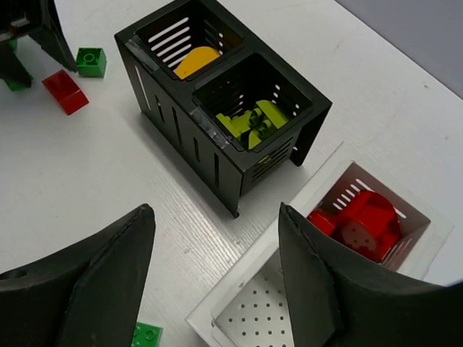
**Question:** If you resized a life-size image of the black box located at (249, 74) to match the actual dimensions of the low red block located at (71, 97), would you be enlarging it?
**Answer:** no

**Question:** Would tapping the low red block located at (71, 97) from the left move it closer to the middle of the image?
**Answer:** yes

